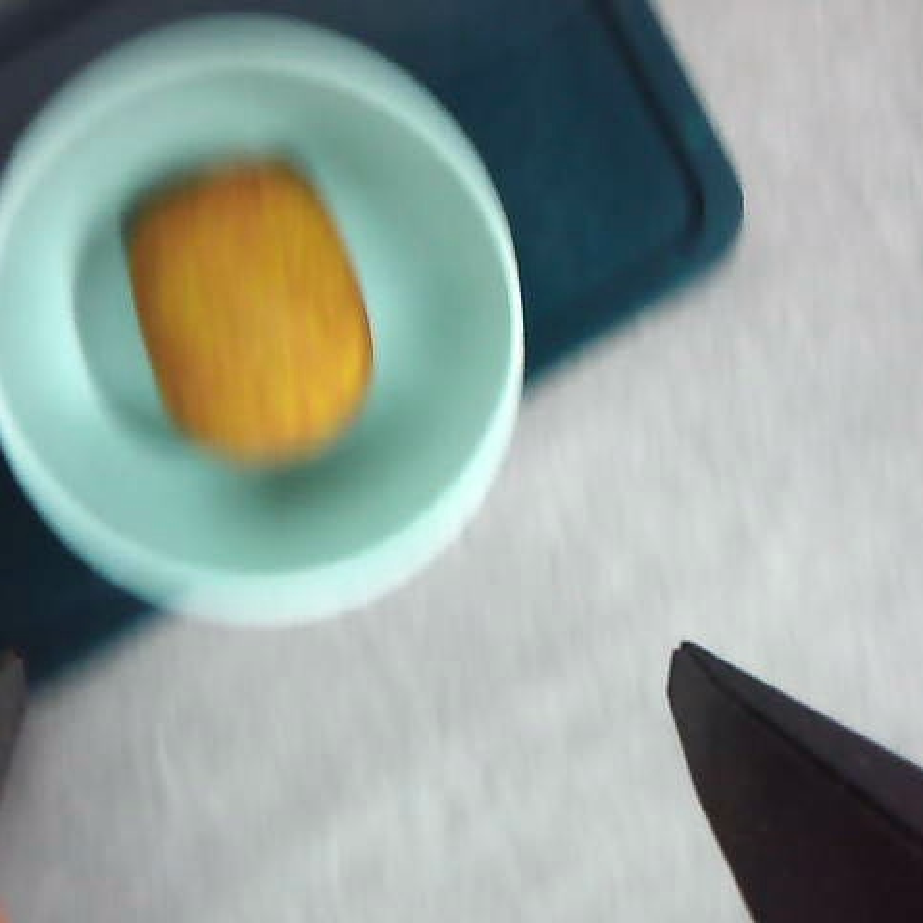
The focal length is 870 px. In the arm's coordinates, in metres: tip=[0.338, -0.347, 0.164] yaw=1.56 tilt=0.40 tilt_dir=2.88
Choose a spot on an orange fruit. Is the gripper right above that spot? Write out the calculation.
Orange fruit: at (250, 310)
Spot straight below the gripper: (319, 597)
Gap right in the image ≈ -0.016 m
Gap up in the image ≈ 0.068 m
Image right, in the arm's axes = (cos(yaw), sin(yaw)) = (cos(1.56), sin(1.56)) = (0.011, 1.000)
Image up, in the arm's axes = (-sin(yaw), cos(yaw)) = (-1.000, 0.011)
Move = gap right × image right + gap up × image up = -0.016 × (0.011, 1.000) + 0.068 × (-1.000, 0.011) = (-0.068, -0.015) m
Goal = tip + move = (0.338, -0.347) + (-0.068, -0.015) = (0.270, -0.362) m
Distance to move = √((-0.068)² + (-0.015)²) = 0.070 m
Lined up (within 0.02 m)? 0.070 ≥ 0.02, so no
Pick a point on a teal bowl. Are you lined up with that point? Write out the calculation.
Teal bowl: at (462, 252)
Spot straight below the gripper: (319, 597)
Gap right in the image ≈ 0.036 m
Gap up in the image ≈ 0.084 m
Image right, in the arm's axes = (cos(yaw), sin(yaw)) = (cos(1.56), sin(1.56)) = (0.011, 1.000)
Image up, in the arm's axes = (-sin(yaw), cos(yaw)) = (-1.000, 0.011)
Move = gap right × image right + gap up × image up = 0.036 × (0.011, 1.000) + 0.084 × (-1.000, 0.011) = (-0.084, 0.037) m
Goal = tip + move = (0.338, -0.347) + (-0.084, 0.037) = (0.254, -0.310) m
Distance to move = √((-0.084)² + 0.037²) = 0.092 m
Lined up (within 0.02 m)? 0.092 ≥ 0.02, so no
